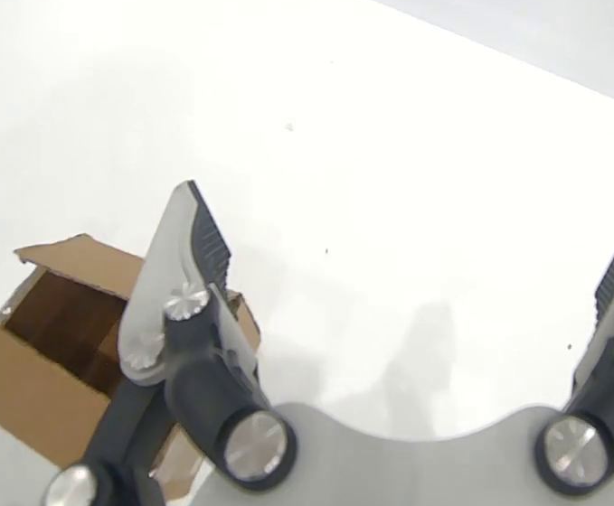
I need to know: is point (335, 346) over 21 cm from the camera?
yep
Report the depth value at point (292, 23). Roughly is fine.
approx. 38 cm
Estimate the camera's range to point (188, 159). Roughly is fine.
approx. 33 cm
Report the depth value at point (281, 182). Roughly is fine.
approx. 32 cm
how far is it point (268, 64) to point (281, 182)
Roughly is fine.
approx. 12 cm
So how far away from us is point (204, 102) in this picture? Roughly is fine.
approx. 35 cm
